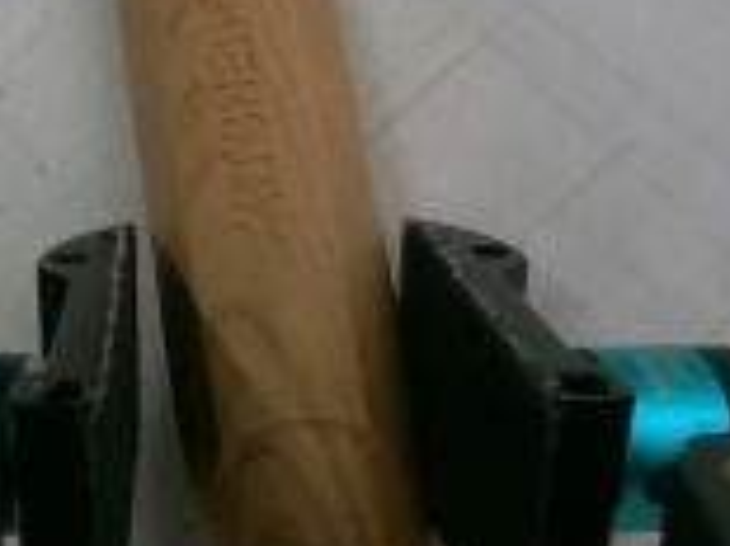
Question: Order the handle at (x=251, y=157) and pixel (x=44, y=440) by distance to the camera: which is closest?
Answer: pixel (x=44, y=440)

Question: what depth is pixel (x=666, y=251) at
A rough figure will do.
Answer: 111 millimetres

Question: Please determine how far apart the handle at (x=251, y=157) and pixel (x=445, y=49) are. A rough figure will do.
Answer: 30 millimetres

Question: What's the additional depth of pixel (x=445, y=49) compared with pixel (x=369, y=303)? A rough figure will do.
Answer: 30 millimetres

Question: What's the front-to-back distance from pixel (x=572, y=402) to pixel (x=624, y=167), relative to the camera? A rough figure will do.
Answer: 47 millimetres

Question: i need the depth for pixel (x=96, y=148)
A rough figure will do.
Answer: 118 millimetres

Question: Can you measure pixel (x=44, y=440) to pixel (x=666, y=251)? A rough figure will do.
Answer: 70 millimetres

